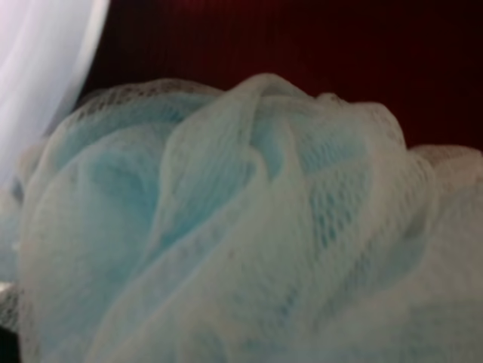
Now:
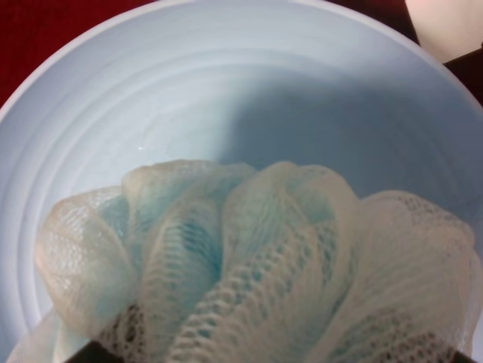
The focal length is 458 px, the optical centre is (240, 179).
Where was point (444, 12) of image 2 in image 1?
out of view
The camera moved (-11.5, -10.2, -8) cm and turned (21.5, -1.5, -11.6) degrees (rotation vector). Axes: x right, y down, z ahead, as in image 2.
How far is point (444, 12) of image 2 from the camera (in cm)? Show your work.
Match in image 1: out of view, so can't triangulate
Estimated depth ≈ 19.0 cm
